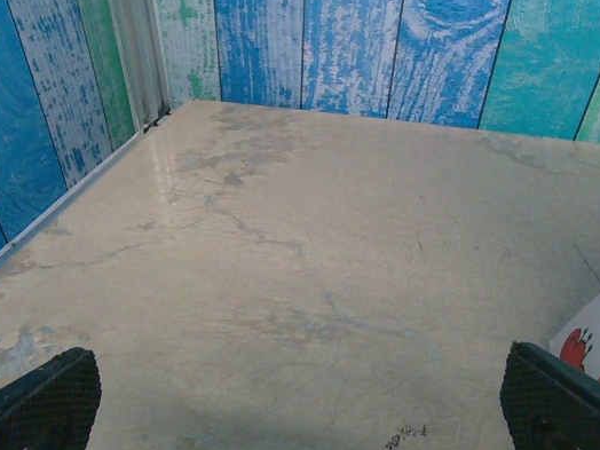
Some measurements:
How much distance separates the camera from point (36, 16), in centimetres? 34.8 centimetres or so.
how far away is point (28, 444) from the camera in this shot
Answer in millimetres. Looks like 73 millimetres.
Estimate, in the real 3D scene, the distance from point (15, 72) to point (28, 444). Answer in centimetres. Close to 35.3 centimetres.
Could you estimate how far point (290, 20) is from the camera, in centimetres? Depth: 44.7 centimetres.
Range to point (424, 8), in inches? 16.4 inches, roughly.
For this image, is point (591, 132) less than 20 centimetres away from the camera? no
